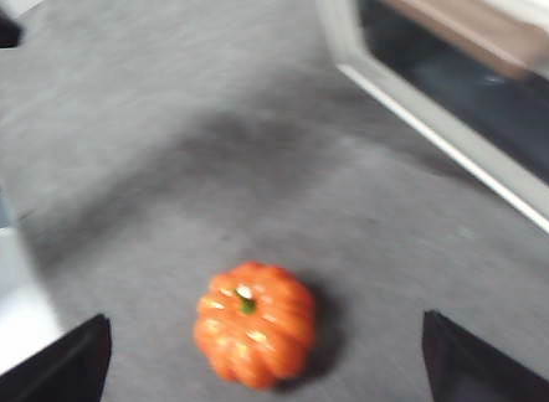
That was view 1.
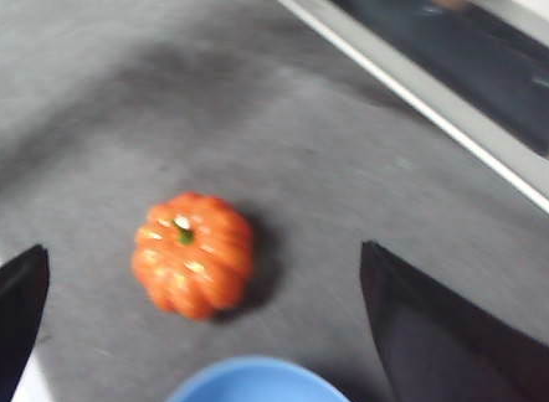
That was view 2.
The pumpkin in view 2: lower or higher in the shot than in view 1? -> higher
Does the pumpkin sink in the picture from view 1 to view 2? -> no
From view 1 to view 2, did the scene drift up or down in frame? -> up
